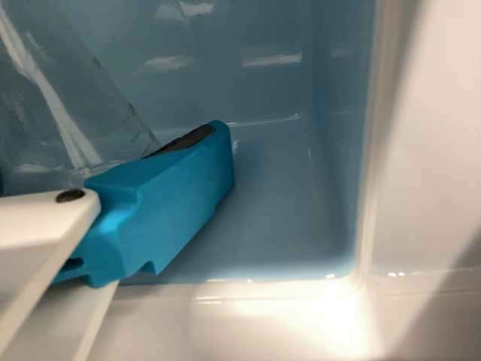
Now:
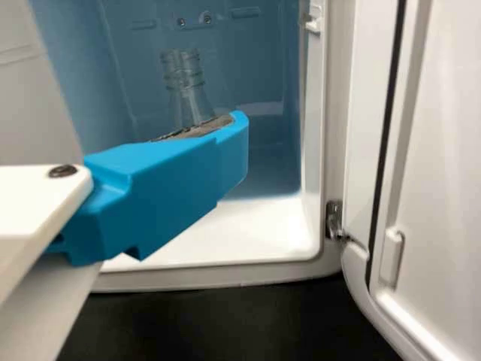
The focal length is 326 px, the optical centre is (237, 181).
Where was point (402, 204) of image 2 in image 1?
out of view
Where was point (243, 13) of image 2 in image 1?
out of view
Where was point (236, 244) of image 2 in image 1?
out of view
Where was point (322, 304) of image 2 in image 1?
out of view
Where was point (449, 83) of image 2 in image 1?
out of view
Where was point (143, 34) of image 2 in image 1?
out of view
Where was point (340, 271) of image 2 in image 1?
out of view
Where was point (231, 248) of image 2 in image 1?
out of view
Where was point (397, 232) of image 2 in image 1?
out of view
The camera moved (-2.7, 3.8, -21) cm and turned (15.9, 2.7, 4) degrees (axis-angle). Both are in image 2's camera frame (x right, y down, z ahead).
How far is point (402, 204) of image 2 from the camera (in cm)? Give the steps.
Match in image 1: out of view, so can't triangulate
Depth by eye ≈ 17.4 cm
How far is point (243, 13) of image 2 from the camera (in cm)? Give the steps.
Match in image 1: out of view, so can't triangulate
Depth by eye ≈ 35.1 cm
